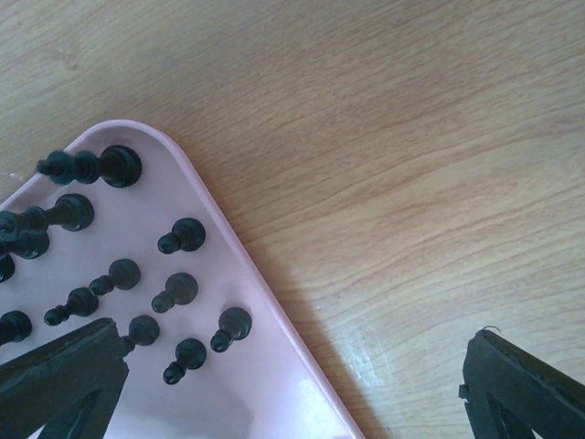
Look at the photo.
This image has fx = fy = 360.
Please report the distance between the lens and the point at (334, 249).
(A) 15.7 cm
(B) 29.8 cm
A
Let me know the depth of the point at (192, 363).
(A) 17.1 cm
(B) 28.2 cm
A
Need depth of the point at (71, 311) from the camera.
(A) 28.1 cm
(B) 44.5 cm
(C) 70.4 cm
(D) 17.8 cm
D
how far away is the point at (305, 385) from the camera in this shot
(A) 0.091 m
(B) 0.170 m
B
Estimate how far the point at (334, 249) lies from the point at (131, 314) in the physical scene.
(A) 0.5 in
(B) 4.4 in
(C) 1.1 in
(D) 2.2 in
B
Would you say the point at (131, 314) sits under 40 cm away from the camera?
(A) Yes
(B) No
A
